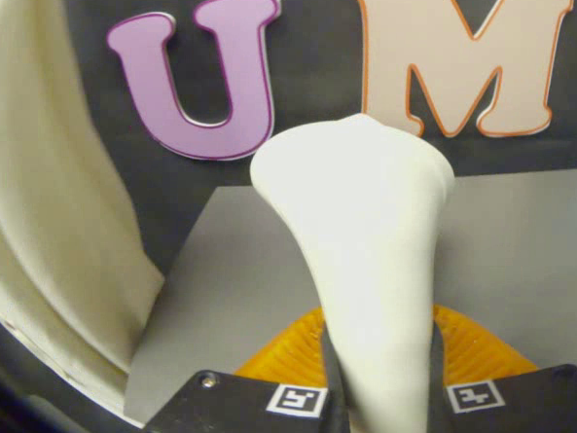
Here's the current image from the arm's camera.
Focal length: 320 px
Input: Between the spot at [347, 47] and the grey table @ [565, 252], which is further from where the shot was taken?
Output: The spot at [347, 47]
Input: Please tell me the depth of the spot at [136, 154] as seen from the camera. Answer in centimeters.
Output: Roughly 54.0 cm
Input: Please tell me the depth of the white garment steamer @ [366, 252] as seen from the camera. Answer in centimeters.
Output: Roughly 10.9 cm
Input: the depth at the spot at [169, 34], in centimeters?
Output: Roughly 37.3 cm
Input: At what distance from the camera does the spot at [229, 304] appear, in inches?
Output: Roughly 9.5 in
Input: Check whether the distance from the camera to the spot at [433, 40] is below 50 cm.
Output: Yes
